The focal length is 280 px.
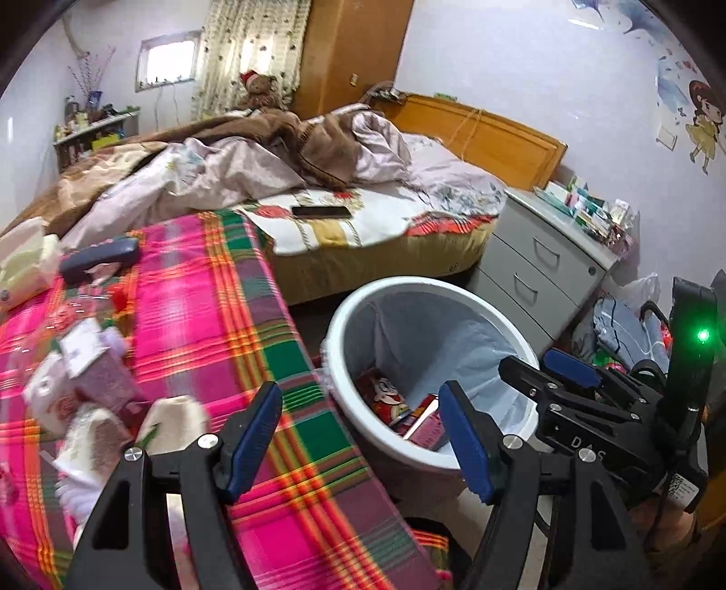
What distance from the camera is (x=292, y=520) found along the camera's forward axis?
5.65 inches

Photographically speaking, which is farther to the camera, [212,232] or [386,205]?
[386,205]

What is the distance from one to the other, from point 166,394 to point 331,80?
2042 mm

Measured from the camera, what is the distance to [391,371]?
407 millimetres

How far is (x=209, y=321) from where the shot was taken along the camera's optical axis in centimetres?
24.9

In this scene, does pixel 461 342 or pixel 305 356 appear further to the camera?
pixel 461 342

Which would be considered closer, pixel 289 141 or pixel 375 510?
pixel 375 510

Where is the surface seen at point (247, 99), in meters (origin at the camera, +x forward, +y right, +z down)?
(1.728, -0.956, -1.829)

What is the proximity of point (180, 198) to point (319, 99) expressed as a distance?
1589 millimetres

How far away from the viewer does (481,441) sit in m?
0.075

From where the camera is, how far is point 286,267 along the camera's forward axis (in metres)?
0.594

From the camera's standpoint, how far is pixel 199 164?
561mm

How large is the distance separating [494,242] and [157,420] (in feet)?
3.028

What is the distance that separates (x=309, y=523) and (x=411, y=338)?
0.282 metres

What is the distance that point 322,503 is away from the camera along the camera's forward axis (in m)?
0.157

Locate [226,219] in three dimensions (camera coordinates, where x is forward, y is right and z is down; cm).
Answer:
(38.6, -20.7, -14.6)

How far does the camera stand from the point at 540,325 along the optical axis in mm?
724

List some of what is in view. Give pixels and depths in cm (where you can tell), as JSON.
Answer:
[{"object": "plaid table", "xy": [195, 309], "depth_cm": 25.5}, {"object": "dark case", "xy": [98, 259]}]
